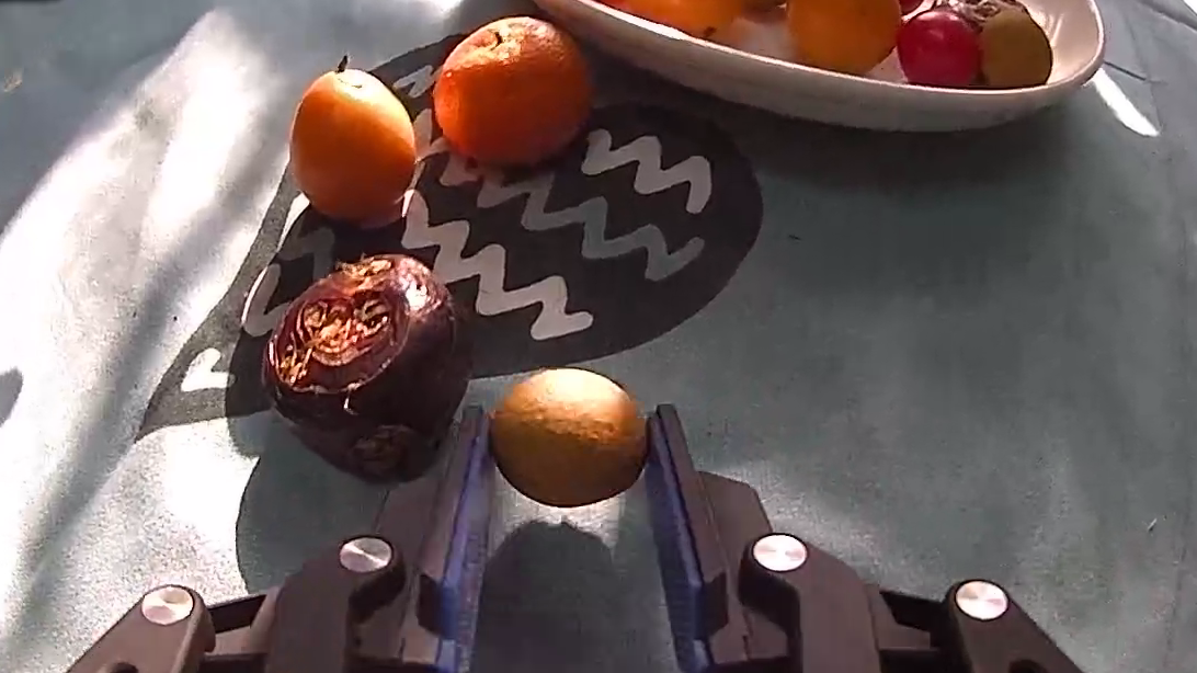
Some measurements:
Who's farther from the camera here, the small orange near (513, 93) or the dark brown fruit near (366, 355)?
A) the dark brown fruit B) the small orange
B
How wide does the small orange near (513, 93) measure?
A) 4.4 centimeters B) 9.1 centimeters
A
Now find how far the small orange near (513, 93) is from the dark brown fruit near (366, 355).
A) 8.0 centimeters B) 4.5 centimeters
A
